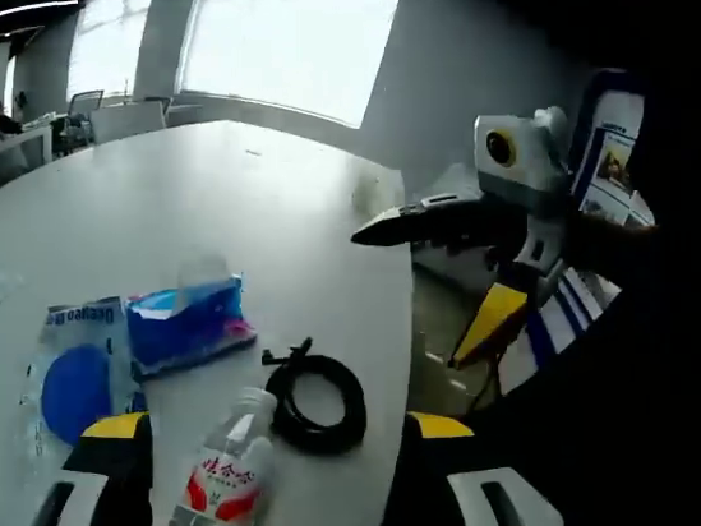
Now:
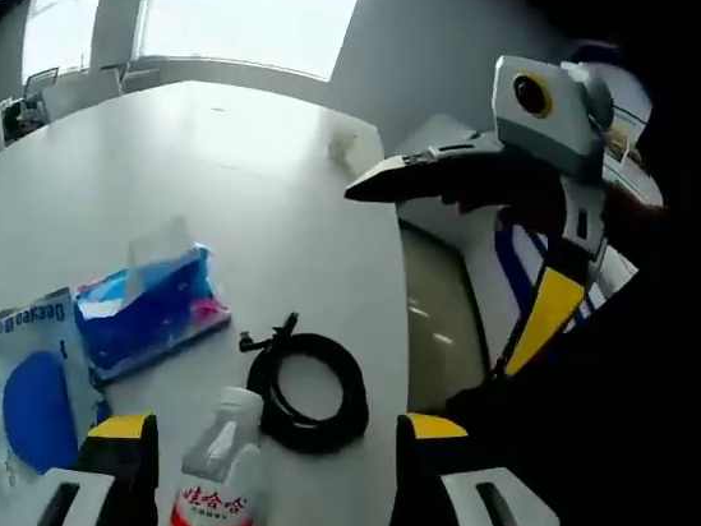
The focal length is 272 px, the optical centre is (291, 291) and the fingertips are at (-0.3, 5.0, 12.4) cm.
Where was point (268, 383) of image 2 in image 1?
[283, 395]
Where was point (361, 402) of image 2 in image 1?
[361, 416]
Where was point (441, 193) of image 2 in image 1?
[430, 238]
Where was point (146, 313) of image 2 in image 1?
[186, 326]
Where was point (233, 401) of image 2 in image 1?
[253, 399]
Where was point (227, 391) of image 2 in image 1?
[249, 391]
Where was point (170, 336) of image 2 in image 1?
[204, 347]
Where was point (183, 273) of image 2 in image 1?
[220, 297]
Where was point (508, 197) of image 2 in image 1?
[489, 238]
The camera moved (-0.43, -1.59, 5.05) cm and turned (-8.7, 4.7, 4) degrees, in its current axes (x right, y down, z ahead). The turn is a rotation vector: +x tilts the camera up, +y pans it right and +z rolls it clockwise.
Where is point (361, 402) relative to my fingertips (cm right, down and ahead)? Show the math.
In image 1: (361, 416)
Lens distortion: too large to triangulate
Estimated depth ≈ 22.3 cm
Right of the camera ≈ 6.3 cm
Down from the camera ≈ 10.0 cm
Offset = (right, down, depth) − fingertips = (6.3, 10.0, 22.3) − (-0.3, 5.0, 12.4) = (6.6, 5.0, 9.9) cm
Is that point where the fingertips would close? no
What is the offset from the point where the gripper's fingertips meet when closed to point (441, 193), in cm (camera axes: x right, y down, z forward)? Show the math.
In image 1: (430, 238)
Lens distortion: too large to triangulate
Estimated depth ≈ 15.9 cm
Right of the camera ≈ 10.4 cm
Down from the camera ≈ -6.8 cm
Offset = (right, down, depth) − fingertips = (10.4, -6.8, 15.9) − (-0.3, 5.0, 12.4) = (10.7, -11.8, 3.5) cm
Is that point where the fingertips would close? no
